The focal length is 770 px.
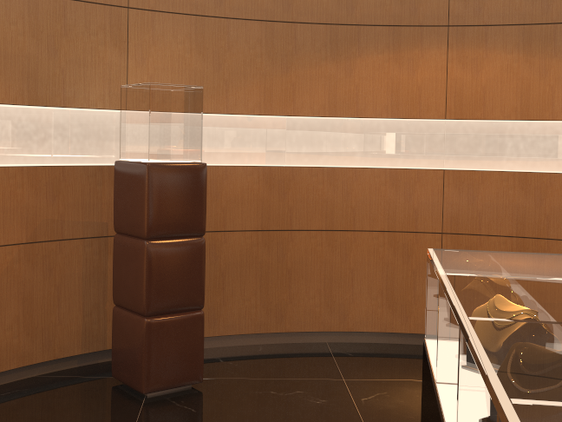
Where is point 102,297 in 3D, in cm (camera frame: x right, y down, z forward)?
(-129, 62, 558)

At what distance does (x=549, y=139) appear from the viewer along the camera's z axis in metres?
6.00

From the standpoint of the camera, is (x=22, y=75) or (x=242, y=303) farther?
(x=242, y=303)

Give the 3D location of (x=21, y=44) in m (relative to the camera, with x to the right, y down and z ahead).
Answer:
(-1.71, -1.09, 4.95)

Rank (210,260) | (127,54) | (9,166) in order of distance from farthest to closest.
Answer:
(210,260), (127,54), (9,166)

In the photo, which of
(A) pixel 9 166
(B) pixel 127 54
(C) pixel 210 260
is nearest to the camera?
(A) pixel 9 166

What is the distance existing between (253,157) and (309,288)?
1.16 meters

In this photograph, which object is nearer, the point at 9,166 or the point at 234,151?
the point at 9,166

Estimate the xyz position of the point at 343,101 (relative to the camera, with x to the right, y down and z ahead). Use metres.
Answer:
(0.50, -0.89, 6.20)

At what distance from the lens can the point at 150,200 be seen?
4.79 metres

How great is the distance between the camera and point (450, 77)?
6160 mm

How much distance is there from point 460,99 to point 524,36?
2.23 ft

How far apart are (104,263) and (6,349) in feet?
2.96

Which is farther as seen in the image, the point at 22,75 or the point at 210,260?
the point at 210,260

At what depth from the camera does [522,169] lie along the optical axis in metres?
6.09

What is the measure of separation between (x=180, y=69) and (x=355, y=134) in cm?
151

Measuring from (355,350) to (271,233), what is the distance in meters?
1.15

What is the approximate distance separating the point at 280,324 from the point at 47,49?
2807mm

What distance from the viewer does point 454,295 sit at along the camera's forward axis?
87.3 inches

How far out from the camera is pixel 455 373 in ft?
6.59

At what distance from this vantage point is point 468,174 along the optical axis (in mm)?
6201

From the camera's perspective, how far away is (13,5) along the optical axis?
16.0 ft

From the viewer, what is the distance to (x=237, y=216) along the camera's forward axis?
6084mm
